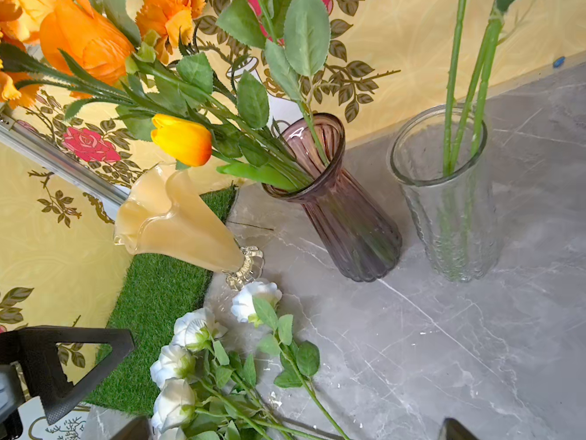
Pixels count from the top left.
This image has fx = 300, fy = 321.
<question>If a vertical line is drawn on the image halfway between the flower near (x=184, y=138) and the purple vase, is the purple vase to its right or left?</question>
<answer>Right</answer>
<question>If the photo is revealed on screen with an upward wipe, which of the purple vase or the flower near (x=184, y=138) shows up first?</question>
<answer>The purple vase</answer>
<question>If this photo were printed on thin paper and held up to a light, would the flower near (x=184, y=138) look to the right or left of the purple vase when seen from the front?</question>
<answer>Left</answer>
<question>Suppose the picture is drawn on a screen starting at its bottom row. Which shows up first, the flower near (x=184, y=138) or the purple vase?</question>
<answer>The purple vase</answer>
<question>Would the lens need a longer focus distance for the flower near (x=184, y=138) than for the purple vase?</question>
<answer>No</answer>
